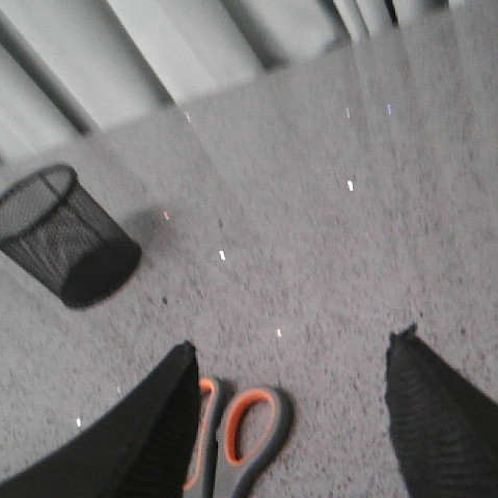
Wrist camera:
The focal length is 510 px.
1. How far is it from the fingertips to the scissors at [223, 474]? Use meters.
Around 0.196 metres.
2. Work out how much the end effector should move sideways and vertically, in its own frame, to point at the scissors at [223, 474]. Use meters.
Left: 0.039 metres, down: 0.150 metres.
